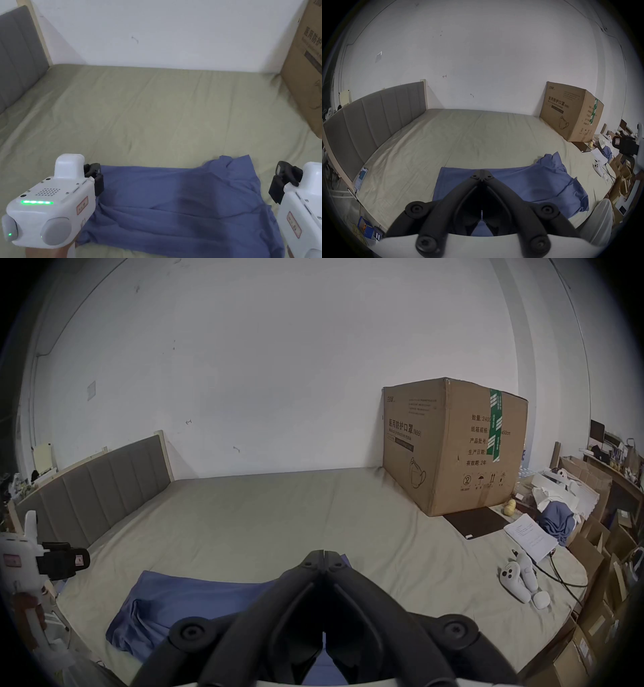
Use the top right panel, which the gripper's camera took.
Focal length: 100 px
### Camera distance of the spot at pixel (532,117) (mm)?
1073mm

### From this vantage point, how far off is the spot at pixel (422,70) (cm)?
86.9cm

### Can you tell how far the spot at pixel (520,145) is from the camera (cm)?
56.0cm

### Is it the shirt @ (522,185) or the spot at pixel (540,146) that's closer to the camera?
the shirt @ (522,185)

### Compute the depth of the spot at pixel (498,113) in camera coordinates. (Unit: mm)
1071mm

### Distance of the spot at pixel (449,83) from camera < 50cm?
nope

